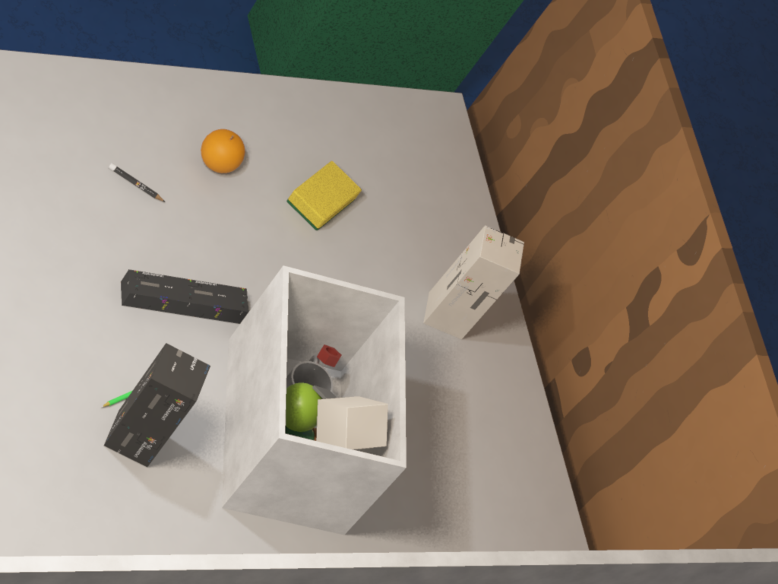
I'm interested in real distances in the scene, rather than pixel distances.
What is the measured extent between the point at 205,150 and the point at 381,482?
26.96 inches

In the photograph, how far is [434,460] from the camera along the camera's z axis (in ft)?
12.350

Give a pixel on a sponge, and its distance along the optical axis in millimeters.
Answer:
[324, 195], 3914 millimeters

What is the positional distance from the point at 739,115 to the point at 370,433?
241.6cm

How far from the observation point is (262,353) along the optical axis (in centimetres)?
354.1

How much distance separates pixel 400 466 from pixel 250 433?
0.231 metres

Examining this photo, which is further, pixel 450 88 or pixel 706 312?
pixel 450 88

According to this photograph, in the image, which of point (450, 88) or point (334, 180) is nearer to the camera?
point (334, 180)

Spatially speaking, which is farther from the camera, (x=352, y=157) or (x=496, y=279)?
(x=352, y=157)

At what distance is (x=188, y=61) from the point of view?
498.2 centimetres

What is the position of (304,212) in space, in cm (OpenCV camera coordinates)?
(-13.9, -13.0, 390.3)

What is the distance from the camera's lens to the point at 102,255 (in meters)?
3.697

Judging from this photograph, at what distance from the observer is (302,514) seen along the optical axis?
356.1 cm

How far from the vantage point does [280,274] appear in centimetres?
355.1

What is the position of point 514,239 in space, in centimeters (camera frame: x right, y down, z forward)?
(20.1, -8.3, 380.2)

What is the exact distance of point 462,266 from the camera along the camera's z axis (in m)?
3.821

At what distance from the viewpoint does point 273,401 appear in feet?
11.294

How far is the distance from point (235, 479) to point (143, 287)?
34.6 centimetres
